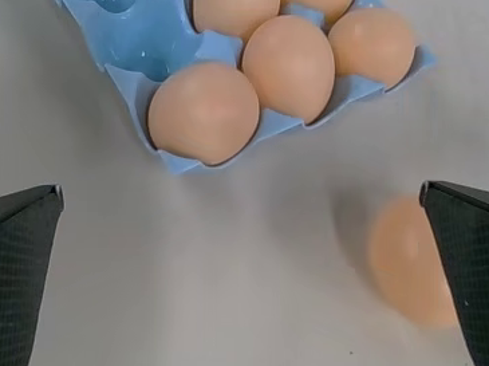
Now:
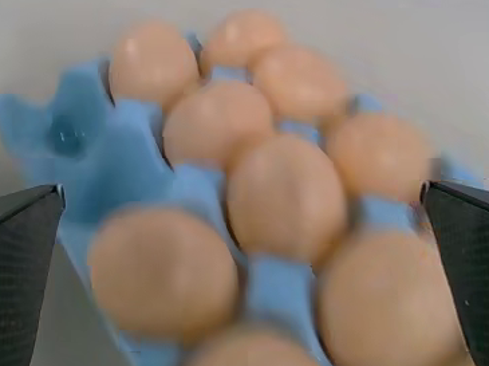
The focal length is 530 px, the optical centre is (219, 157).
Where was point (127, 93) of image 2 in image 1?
out of view
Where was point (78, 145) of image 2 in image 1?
out of view
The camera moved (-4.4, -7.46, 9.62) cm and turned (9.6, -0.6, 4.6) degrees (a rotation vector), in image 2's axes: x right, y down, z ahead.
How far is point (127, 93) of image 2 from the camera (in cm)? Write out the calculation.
Match in image 1: out of view, so can't triangulate
Depth ≈ 22.8 cm
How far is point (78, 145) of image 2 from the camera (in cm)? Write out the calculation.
Match in image 1: out of view, so can't triangulate
Depth ≈ 22.9 cm
